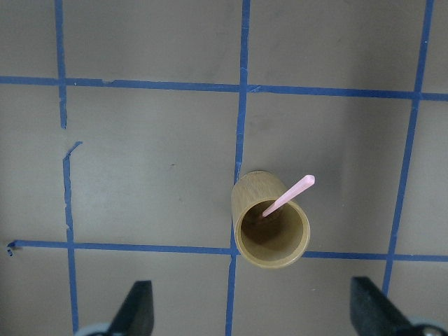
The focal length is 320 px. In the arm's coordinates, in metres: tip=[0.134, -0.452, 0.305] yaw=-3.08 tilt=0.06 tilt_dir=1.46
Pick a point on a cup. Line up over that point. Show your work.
Cup: at (271, 241)
Spot straight below the gripper: (236, 177)
Gap right in the image ≈ 0.041 m
Gap up in the image ≈ -0.071 m
Image right, in the arm's axes = (cos(yaw), sin(yaw)) = (cos(-3.08), sin(-3.08)) = (-0.998, -0.062)
Image up, in the arm's axes = (-sin(yaw), cos(yaw)) = (0.062, -0.998)
Move = gap right * image right + gap up * image up = 0.041 * (-0.998, -0.062) + (-0.071) * (0.062, -0.998) = (-0.045, 0.068) m
Goal = tip + move = (0.134, -0.452) + (-0.045, 0.068) = (0.089, -0.384) m
Length of the move = sqrt((-0.045)^2 + 0.068^2) = 0.082 m
Lined up already (within 0.02 m)? 0.082 >= 0.02, so no
